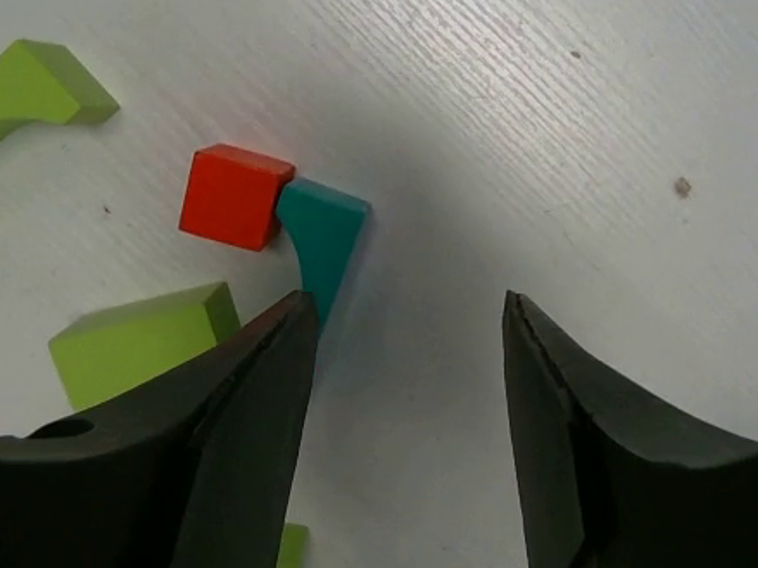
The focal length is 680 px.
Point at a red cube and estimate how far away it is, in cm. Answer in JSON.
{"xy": [235, 183], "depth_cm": 19.4}
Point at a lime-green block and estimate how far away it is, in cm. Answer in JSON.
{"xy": [116, 347], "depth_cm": 20.3}
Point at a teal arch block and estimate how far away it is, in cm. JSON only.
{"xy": [323, 218], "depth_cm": 19.7}
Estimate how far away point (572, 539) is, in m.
0.075
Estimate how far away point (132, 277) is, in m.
0.223
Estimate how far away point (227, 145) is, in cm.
21.3
